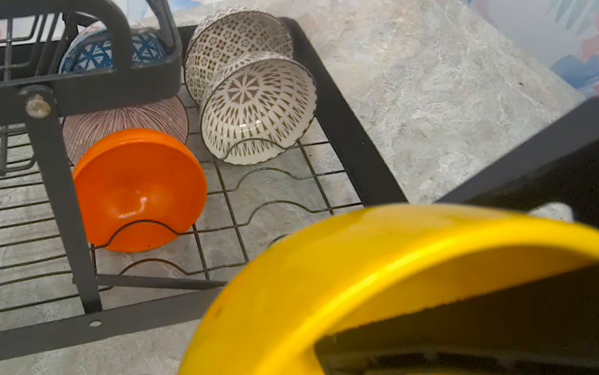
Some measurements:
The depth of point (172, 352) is 12.7 in.
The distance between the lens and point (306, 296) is 2.8 in.
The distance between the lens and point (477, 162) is 20.8 in.
